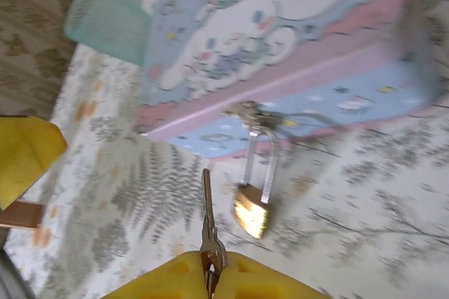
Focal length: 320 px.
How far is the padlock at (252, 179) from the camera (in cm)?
20.6
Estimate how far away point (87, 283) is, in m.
0.353
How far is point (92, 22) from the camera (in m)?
0.329
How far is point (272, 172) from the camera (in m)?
0.216
